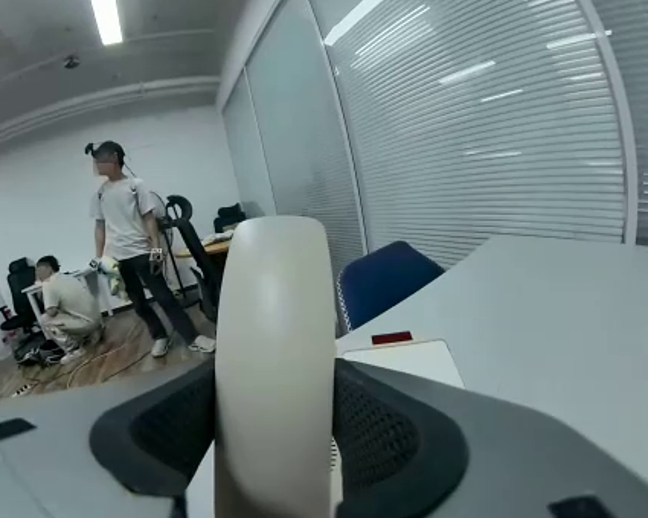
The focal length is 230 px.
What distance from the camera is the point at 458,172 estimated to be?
780mm

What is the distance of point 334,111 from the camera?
113.0 centimetres

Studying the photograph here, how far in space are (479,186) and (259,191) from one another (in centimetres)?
204.2

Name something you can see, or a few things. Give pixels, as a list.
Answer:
- handset (275, 387)

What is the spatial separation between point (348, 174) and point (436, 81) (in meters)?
0.634

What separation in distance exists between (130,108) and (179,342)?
119.01 inches

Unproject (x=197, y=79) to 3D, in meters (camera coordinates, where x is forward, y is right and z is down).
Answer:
(2.059, -1.430, -2.186)

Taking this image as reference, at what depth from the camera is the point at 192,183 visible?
2.649m

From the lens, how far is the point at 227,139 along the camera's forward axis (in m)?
2.683

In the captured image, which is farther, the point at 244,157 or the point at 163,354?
the point at 244,157

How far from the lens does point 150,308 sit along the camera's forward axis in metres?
1.554

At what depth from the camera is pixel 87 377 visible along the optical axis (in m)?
1.228

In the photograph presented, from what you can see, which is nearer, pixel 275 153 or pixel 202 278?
pixel 202 278

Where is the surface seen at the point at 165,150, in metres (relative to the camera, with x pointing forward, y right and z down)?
(2.380, -2.025, -1.449)

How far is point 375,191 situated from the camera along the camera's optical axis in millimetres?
1129

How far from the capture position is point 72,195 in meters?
1.769

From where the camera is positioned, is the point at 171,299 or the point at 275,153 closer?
the point at 171,299

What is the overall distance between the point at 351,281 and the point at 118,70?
12.516 feet
